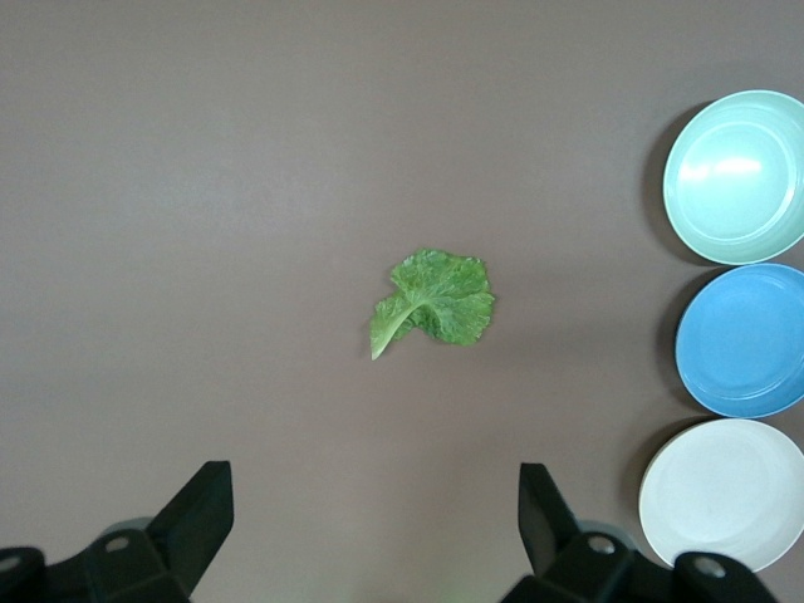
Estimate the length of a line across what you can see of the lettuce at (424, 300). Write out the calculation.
True span: about 14.5 cm
Edge pixels: (374, 308), (490, 290)
Span in the image = sqrt((490 - 374)^2 + (308 - 290)^2) = 117 px
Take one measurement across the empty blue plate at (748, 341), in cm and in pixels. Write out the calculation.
True span: about 19.5 cm
Edge pixels: (739, 266), (739, 417)
Span in the image = 417 - 266 = 151 px
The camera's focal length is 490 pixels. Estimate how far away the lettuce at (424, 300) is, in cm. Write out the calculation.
Distance = focal length * true span / span in the image = 490 * 14.5 / 117 = 60.7 cm
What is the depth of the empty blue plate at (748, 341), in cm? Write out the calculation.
Distance = focal length * true span / span in the image = 490 * 19.5 / 151 = 63.3 cm
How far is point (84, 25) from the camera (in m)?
0.553
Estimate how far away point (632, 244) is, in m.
0.603
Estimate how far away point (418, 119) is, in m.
0.575
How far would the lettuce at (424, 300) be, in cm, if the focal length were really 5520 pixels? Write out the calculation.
Distance = focal length * true span / span in the image = 5520 * 14.5 / 117 = 684.1 cm
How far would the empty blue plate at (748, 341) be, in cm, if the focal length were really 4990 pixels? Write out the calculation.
Distance = focal length * true span / span in the image = 4990 * 19.5 / 151 = 644.4 cm
